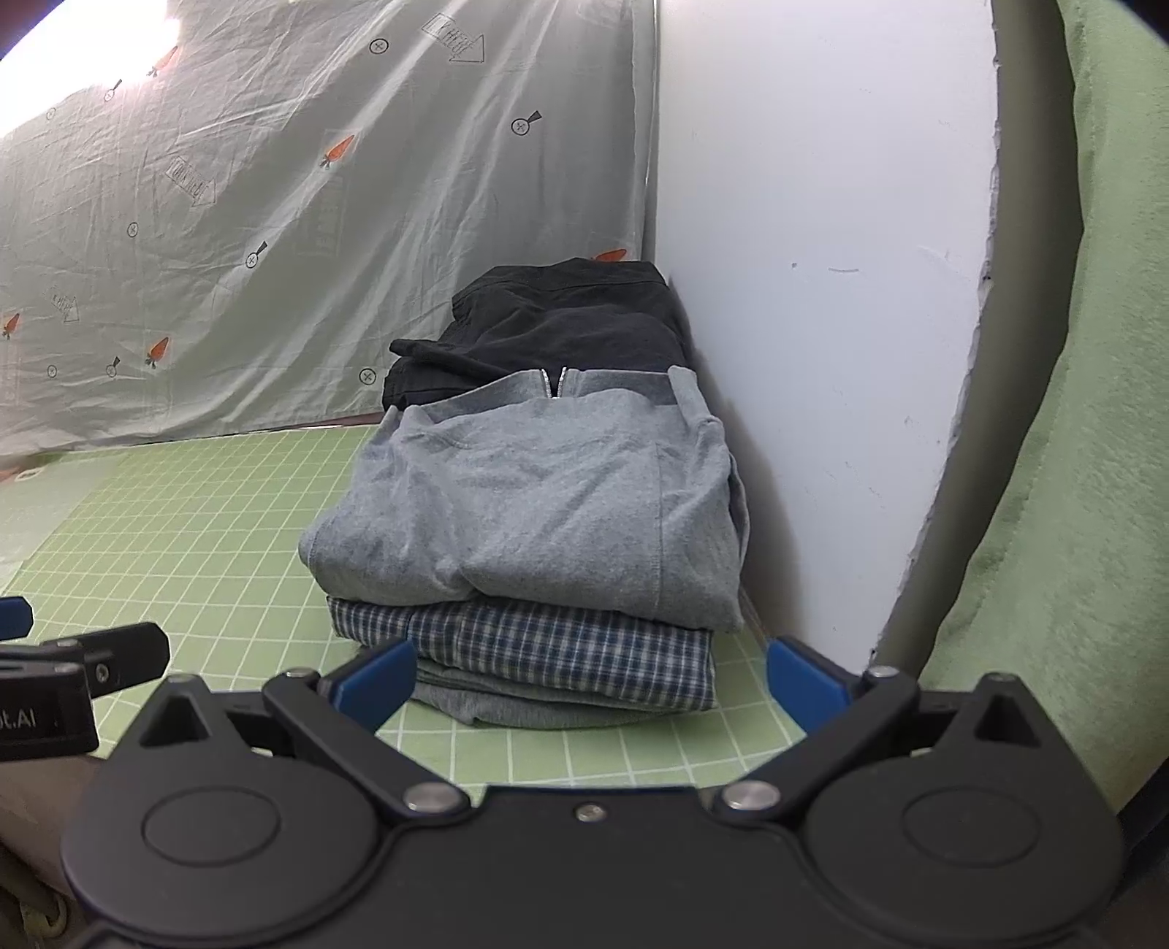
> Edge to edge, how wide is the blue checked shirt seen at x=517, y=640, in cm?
Approx. 5.2 centimetres.
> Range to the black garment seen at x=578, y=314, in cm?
Approx. 58.7 centimetres.
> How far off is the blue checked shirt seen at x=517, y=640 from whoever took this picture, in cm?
Approx. 33.3 centimetres.
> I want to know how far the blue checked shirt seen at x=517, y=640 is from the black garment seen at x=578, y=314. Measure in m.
Approx. 0.394 metres.
